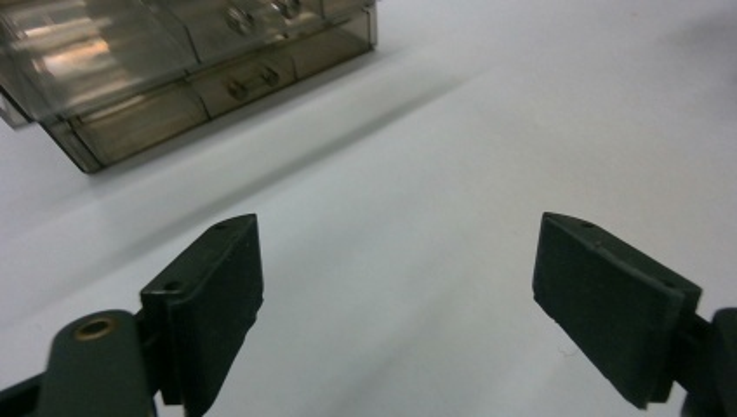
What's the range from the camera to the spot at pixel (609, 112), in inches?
10.4 in
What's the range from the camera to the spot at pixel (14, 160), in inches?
10.0 in
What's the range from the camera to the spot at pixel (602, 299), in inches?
3.0 in
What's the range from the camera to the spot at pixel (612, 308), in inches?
2.9 in
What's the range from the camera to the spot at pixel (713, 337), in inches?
2.3 in
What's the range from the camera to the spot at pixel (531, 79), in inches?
11.6 in
